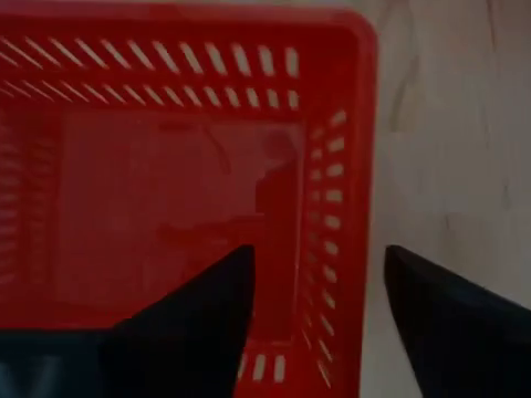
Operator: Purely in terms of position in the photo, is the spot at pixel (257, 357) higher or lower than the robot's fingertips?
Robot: Lower.
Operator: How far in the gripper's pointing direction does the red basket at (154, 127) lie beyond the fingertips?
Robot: About 0.039 m.
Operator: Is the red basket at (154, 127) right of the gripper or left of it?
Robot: Left.
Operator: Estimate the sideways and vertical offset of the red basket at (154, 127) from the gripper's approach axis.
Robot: Left 0.062 m and up 0.036 m.
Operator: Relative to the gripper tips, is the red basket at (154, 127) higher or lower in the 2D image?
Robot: Higher.
